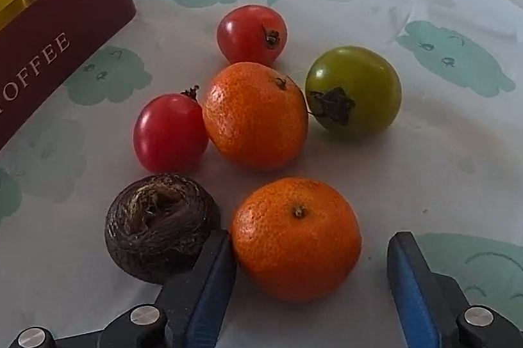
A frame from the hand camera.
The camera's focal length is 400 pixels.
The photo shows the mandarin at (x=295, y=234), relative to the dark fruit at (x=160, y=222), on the right.
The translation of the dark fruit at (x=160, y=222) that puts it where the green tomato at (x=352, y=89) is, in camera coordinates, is 5.4 centimetres to the right, 3.8 centimetres up and 2.0 centimetres forward.
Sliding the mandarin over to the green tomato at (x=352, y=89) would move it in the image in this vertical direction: up.
